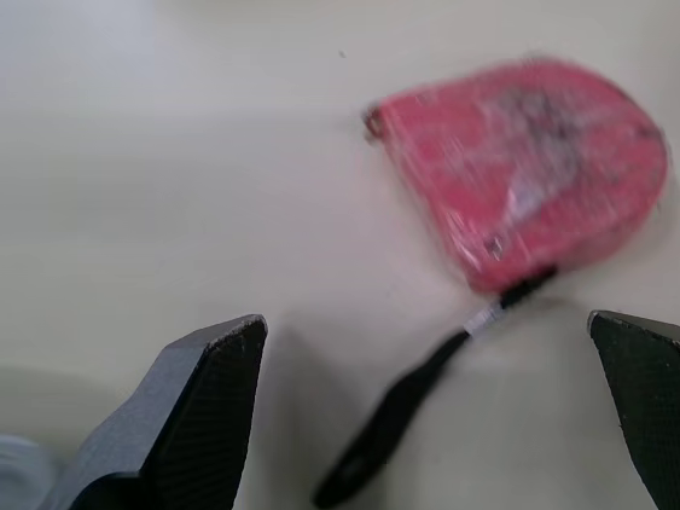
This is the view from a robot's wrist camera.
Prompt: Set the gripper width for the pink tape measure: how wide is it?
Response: 57mm

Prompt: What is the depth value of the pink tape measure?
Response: 104mm

